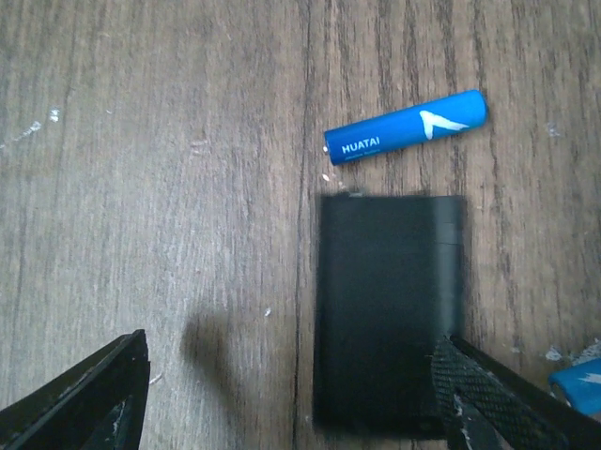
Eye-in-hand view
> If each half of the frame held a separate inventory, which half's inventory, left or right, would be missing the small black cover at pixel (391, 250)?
left
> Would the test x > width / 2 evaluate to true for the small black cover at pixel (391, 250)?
yes
